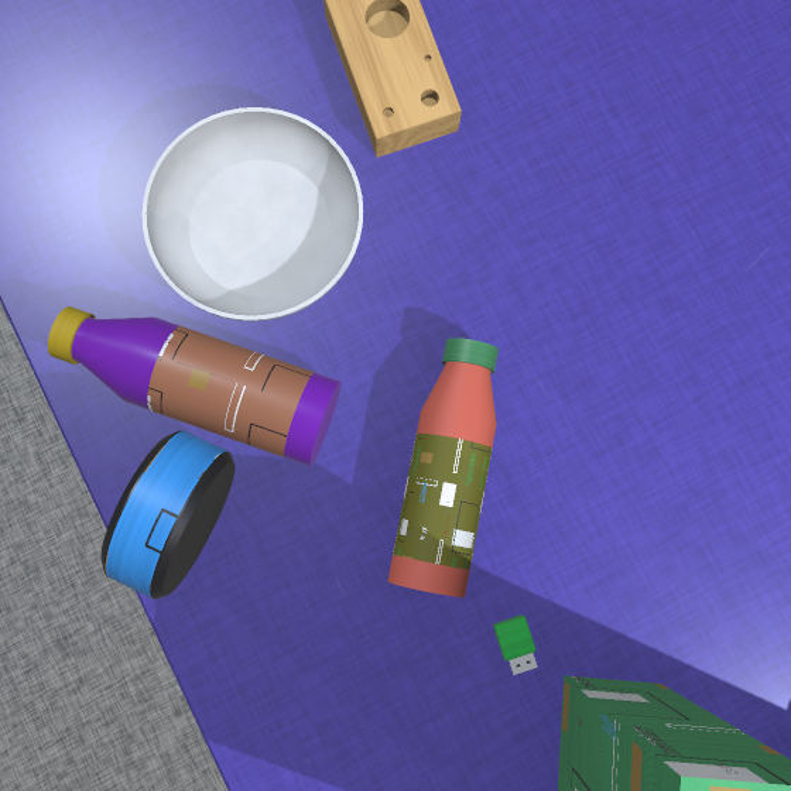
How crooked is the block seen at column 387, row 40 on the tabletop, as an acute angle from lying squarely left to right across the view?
~71 deg
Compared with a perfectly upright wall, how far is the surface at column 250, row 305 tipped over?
~46 deg
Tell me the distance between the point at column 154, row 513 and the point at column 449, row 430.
~15.8 cm
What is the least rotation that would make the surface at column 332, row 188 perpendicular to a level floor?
~48 deg
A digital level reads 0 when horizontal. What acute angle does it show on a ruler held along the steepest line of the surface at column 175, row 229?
~41 deg
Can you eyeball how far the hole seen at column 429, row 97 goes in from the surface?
~1.1 cm
